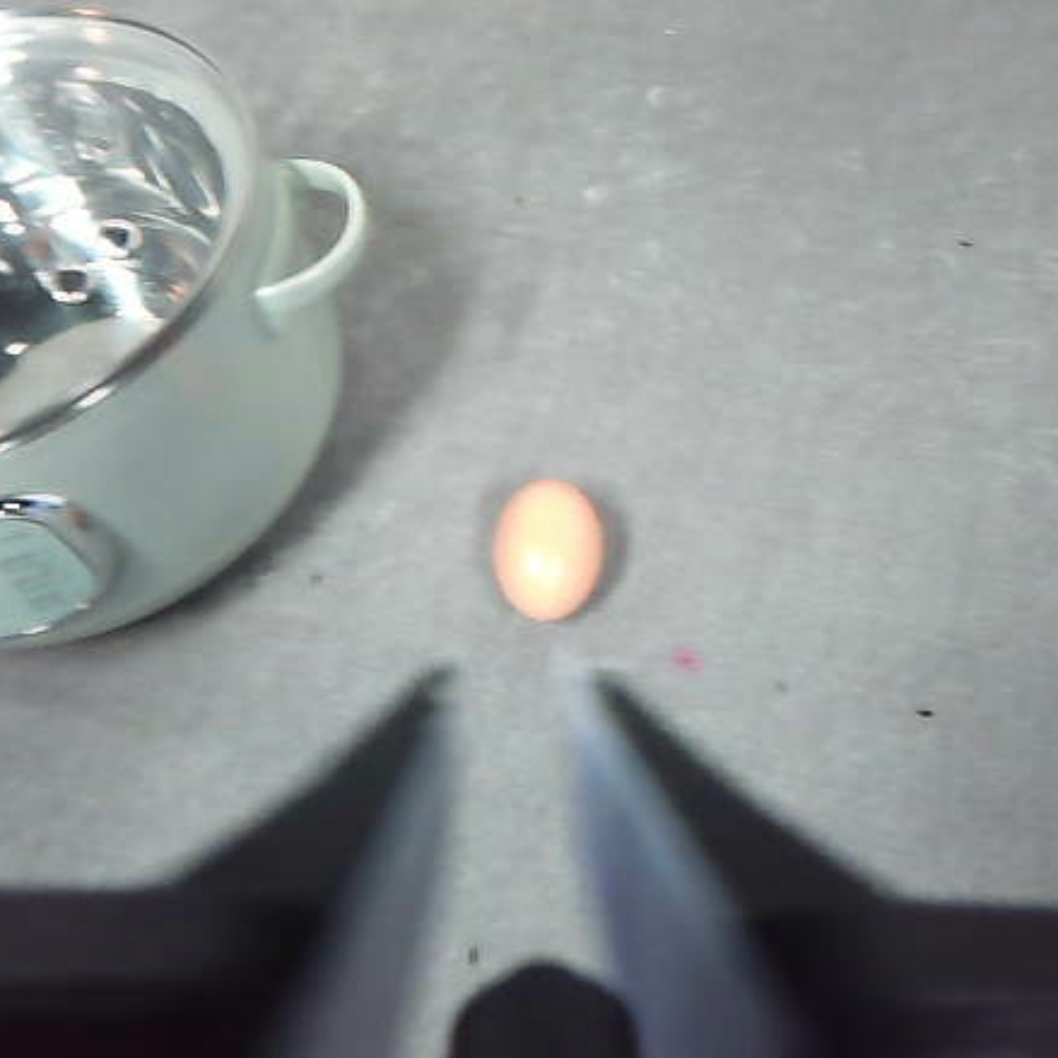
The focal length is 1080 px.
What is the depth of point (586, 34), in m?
0.641
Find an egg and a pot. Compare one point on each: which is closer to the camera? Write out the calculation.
Egg: at (548, 550), depth: about 41.6 cm
Pot: at (153, 454), depth: about 37.7 cm
Compare the depths: 37.7 < 41.6
Closer: pot
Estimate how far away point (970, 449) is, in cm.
46.2
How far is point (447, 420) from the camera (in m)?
0.499
